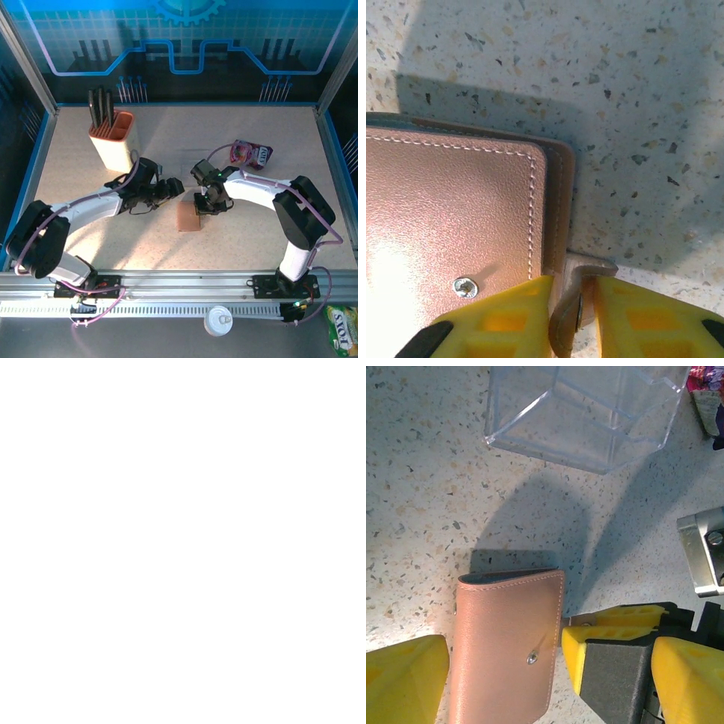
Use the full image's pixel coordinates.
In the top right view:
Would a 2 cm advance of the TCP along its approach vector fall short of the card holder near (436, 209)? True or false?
false
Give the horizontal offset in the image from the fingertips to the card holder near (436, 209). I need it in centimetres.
left: 4.3 cm
